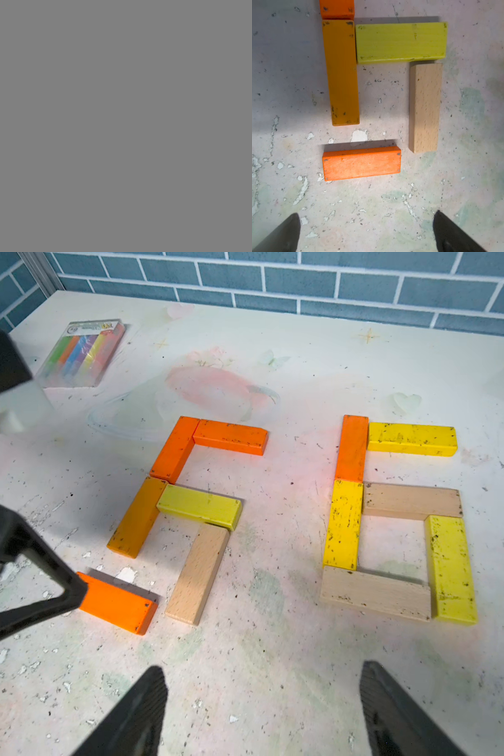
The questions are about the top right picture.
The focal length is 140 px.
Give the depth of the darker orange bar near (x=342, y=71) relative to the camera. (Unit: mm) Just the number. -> 132
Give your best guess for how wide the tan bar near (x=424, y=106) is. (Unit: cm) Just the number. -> 3.3
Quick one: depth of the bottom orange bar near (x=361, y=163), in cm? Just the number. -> 15.9
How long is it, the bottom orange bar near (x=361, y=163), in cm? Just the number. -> 8.8
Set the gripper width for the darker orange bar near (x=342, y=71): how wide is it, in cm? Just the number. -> 2.8
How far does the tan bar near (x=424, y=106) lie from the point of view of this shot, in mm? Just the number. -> 152
